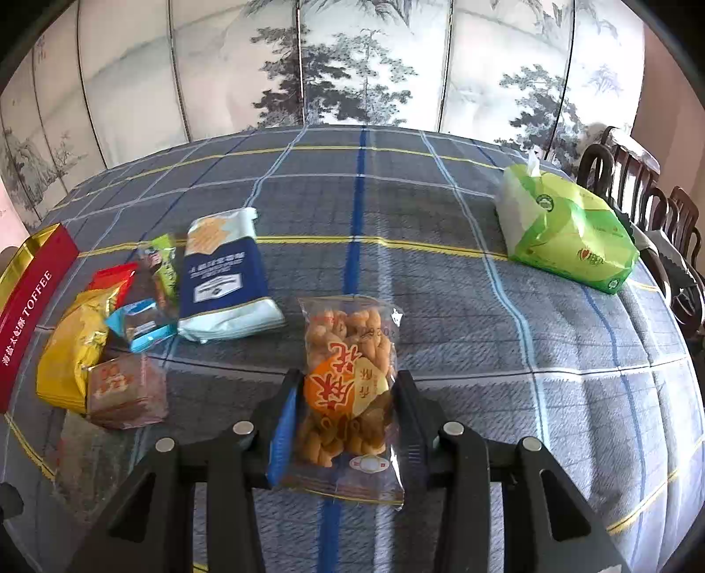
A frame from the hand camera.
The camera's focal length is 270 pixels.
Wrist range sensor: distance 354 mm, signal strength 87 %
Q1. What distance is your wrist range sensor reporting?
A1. My wrist range sensor is reporting a distance of 354 mm.

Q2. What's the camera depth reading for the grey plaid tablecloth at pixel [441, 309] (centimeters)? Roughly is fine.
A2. 15 cm

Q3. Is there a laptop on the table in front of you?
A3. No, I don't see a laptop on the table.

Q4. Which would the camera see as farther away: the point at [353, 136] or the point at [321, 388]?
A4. the point at [353, 136]

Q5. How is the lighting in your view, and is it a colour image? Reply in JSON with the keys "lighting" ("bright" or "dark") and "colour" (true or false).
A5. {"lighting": "bright", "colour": true}

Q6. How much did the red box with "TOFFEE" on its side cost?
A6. I can't tell what the box cost from what I see.

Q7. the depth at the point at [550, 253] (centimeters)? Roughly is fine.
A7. 16 cm

